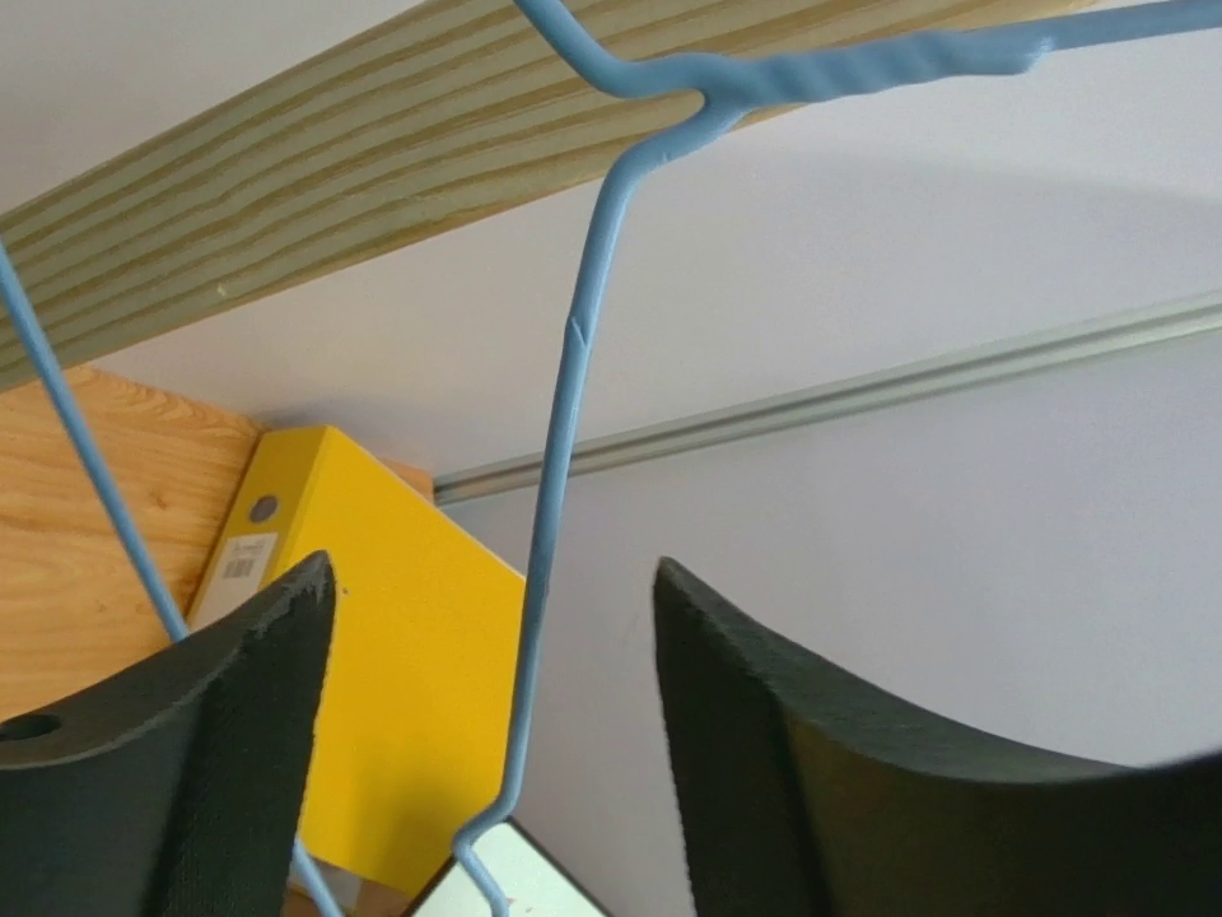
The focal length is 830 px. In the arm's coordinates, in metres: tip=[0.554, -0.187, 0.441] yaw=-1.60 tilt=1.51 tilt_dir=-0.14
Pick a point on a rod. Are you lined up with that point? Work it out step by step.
Rod: pixel (243, 212)
Where the gripper would land if it went straight down: left of the picture
Error right in the picture ≈ -0.026 m, ignoring height (the point only appears right of the landing spot because of the viewpoint)
Error up in the picture ≈ 0.103 m
Picture right, in the arm's axes = (cos(yaw), sin(yaw)) = (cos(-1.60), sin(-1.60)) = (-0.029, -1.000)
Picture up, in the arm's axes = (-sin(yaw), cos(yaw)) = (1.000, -0.029)
Move = error right * picture right + error up * picture up = -0.026 * (-0.029, -1.000) + 0.103 * (1.000, -0.029) = (0.104, 0.023) m
New position = tip + move = (0.554, -0.187) + (0.104, 0.023) = (0.658, -0.164) m
Distance to move = sqrt(0.104^2 + 0.023^2) = 0.107 m
Lined up (within 0.02 m)? 0.107 >= 0.02, so no
